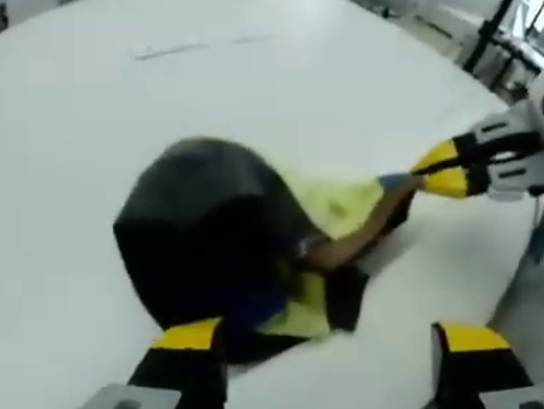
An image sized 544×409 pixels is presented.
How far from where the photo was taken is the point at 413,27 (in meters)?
3.48

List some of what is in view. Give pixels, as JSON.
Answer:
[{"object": "white table", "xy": [34, 150]}]

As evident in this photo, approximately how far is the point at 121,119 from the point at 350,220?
0.29 m

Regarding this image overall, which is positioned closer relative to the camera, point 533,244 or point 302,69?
point 533,244

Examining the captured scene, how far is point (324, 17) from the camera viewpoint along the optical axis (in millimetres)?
655

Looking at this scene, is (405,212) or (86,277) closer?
(86,277)

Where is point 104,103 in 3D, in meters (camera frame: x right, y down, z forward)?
(-0.230, -0.129, 0.340)

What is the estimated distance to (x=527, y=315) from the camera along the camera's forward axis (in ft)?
0.69

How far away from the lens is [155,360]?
0.241ft

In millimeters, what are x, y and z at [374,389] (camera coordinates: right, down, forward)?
(69, 139, 182)

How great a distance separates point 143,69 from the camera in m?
0.40

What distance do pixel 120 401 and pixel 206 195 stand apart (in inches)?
4.03

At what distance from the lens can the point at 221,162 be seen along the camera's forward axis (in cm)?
16.1

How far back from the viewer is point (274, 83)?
40.5cm

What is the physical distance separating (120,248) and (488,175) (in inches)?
10.25

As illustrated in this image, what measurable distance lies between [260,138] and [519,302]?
13.84 inches

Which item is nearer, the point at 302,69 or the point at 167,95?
the point at 167,95

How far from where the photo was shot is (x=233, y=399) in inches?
6.80
